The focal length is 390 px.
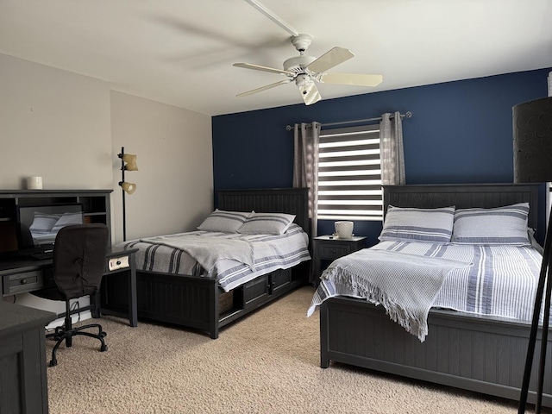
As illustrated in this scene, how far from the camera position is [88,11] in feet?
8.24

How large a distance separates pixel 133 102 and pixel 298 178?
2.26 m

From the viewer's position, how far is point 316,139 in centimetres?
510

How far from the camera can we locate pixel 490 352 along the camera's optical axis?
7.59ft

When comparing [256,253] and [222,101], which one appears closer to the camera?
[256,253]

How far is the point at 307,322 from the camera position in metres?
3.76

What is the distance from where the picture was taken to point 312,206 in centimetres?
514

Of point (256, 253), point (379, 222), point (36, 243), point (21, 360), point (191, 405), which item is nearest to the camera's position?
point (21, 360)

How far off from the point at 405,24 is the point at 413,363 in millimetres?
2340

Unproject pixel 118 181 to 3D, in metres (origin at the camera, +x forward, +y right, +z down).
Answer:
(4.45, -1.79, -0.29)

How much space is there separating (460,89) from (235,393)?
12.5ft

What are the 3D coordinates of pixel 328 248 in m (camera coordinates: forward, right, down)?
(4.64, 0.62, 0.50)

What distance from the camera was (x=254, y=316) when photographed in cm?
398

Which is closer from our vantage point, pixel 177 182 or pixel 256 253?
pixel 256 253

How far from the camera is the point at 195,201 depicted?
566 centimetres

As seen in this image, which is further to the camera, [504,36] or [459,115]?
[459,115]

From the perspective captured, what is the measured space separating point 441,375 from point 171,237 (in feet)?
10.0

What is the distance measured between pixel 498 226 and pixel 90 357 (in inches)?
143

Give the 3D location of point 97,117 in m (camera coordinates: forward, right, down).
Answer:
(4.03, -1.84, -0.92)

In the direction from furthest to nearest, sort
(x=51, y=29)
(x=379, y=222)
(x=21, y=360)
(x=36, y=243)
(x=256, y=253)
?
1. (x=379, y=222)
2. (x=256, y=253)
3. (x=36, y=243)
4. (x=51, y=29)
5. (x=21, y=360)

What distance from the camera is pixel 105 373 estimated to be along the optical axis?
2.78 m

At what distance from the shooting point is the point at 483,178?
4.18m

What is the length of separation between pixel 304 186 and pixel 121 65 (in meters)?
2.64
